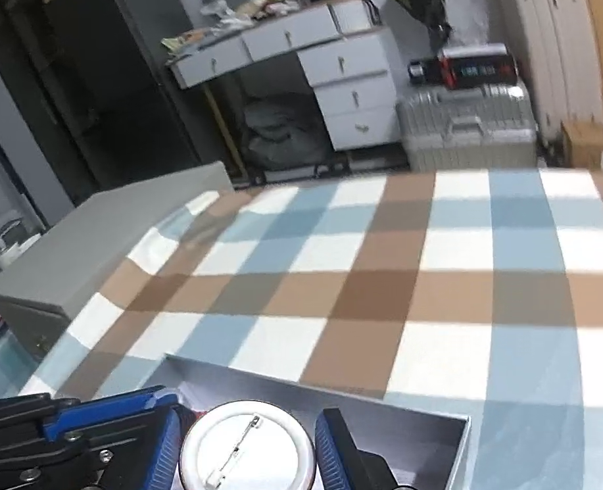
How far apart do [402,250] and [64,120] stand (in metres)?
2.575

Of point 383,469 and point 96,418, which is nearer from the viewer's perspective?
point 383,469

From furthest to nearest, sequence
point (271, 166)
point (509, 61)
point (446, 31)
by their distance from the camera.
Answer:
point (271, 166), point (446, 31), point (509, 61)

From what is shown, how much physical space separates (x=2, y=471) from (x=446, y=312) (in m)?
0.280

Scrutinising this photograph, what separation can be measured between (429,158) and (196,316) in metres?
1.155

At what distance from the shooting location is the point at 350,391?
0.248 m

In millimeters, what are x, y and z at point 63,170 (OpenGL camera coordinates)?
(-1629, 589, -2465)

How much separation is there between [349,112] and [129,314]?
141.3 cm

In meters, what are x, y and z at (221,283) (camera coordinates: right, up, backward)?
(-0.083, -0.040, -0.414)

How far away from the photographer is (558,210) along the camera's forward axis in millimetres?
343

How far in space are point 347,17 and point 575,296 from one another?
4.846ft

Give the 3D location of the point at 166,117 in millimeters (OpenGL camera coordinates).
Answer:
(-644, 655, -1878)

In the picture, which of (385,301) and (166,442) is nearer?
(166,442)

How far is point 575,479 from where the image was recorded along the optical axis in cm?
14.7

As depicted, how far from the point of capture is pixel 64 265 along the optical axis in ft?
1.693

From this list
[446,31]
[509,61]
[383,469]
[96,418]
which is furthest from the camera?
[446,31]

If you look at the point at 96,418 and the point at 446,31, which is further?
the point at 446,31

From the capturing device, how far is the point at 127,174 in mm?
2221

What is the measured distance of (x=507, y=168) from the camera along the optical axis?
122.8 cm

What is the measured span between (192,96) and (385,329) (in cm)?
193.6

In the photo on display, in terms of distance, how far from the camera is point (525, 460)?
16.9 centimetres

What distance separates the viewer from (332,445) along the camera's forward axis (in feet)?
0.311

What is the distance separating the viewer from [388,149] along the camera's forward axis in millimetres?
1667
